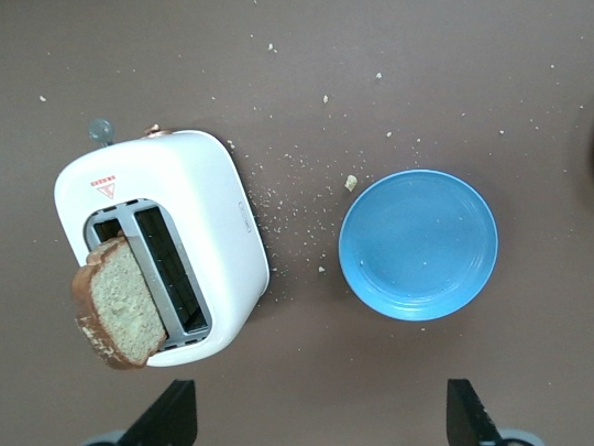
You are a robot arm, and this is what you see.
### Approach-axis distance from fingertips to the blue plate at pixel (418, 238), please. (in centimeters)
38.5 centimetres.

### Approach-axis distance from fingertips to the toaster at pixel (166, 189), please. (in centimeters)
22.1 centimetres.

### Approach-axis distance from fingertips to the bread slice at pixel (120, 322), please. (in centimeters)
19.2 centimetres.

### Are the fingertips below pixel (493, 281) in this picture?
Yes.

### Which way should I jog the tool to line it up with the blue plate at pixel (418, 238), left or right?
Right.

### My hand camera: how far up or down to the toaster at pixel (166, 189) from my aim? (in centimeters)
Up 7.6 centimetres.

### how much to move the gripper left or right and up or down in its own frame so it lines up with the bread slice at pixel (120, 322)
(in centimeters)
Left 18.5 centimetres, then down 3.5 centimetres.

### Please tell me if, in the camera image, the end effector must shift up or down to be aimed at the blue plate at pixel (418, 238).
Up.

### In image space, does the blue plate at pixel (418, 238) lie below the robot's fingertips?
No.

